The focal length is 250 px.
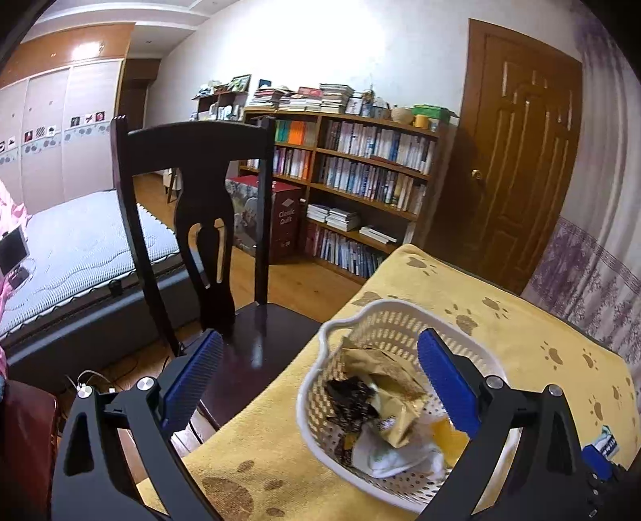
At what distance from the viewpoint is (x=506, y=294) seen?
40.5 centimetres

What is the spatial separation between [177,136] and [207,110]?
260.8cm

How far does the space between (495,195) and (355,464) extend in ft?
5.340

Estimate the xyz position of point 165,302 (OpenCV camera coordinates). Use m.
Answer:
(-0.690, 0.186, 0.939)

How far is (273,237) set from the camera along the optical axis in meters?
1.671

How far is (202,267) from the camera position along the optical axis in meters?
0.564

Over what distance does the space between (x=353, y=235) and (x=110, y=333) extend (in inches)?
59.10

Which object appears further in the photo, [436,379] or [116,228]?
[116,228]

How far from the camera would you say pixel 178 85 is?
2.693 meters

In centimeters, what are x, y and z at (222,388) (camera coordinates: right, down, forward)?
(-21.5, 28.3, 46.5)

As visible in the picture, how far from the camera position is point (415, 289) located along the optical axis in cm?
35.8

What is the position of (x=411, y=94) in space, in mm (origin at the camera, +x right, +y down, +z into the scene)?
(597, -1092, 1280)

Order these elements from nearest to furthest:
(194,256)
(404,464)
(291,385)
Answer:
1. (404,464)
2. (291,385)
3. (194,256)

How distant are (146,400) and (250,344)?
58.7cm

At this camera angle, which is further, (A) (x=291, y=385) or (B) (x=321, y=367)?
(A) (x=291, y=385)

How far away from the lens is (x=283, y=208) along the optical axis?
1636mm

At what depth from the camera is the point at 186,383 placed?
2.77 inches

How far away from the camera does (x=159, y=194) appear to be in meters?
2.774

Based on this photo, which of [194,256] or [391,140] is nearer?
[194,256]

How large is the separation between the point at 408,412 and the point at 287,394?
10.2 cm

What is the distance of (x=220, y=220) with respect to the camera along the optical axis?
0.550 meters

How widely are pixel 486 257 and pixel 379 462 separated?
5.381 feet

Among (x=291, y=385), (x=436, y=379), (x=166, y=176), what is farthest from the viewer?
(x=166, y=176)
